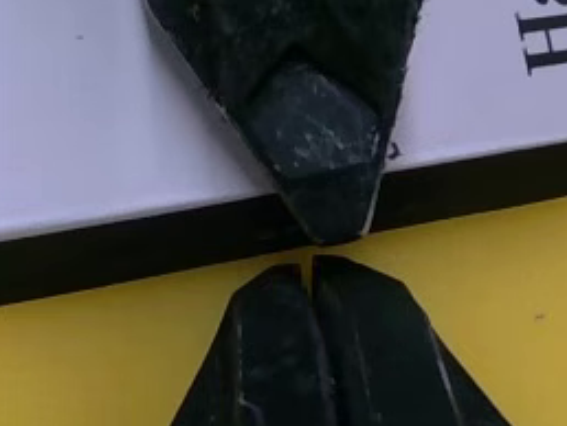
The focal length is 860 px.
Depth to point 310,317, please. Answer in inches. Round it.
3 inches
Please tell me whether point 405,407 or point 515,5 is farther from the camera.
point 515,5
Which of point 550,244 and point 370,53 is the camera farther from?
point 550,244
